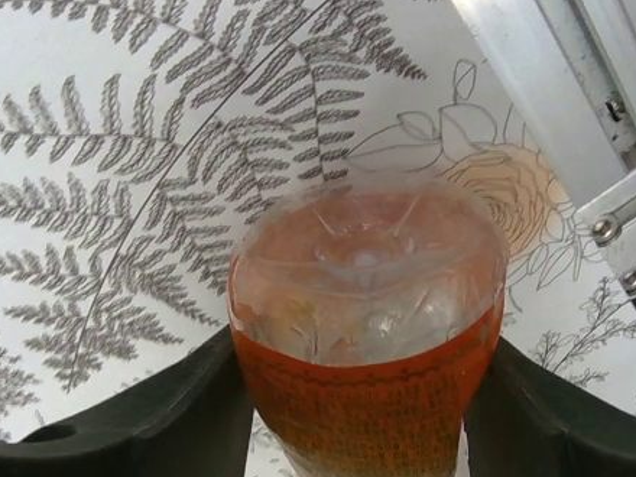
Query: What's the distance from my viewpoint to the spot at column 285, row 327? (in metres) Tell me briefly.
Result: Roughly 0.107m from the viewpoint.
Query: What's the distance from my viewpoint to the spot at column 372, row 363? (in metres) Tell me briefly.
Result: Roughly 0.101m from the viewpoint.
Query: What's the distance from my viewpoint to the spot at column 72, row 166? (in metres) Tell me briefly.
Result: Roughly 0.143m from the viewpoint.
Query: What's the distance from my viewpoint to the spot at column 314, row 266? (in metres) Tell me briefly.
Result: Roughly 0.113m from the viewpoint.
Query: What's the distance from my viewpoint to the spot at column 340, row 456? (in metres) Tell me briefly.
Result: Roughly 0.115m from the viewpoint.
Query: What's the distance from my viewpoint to the spot at column 140, row 259? (in metres) Tell me briefly.
Result: Roughly 0.158m from the viewpoint.
Query: What distance separates the spot at column 363, row 286 from the camera? (in metres) Tell me briefly.
Result: Close to 0.106m.
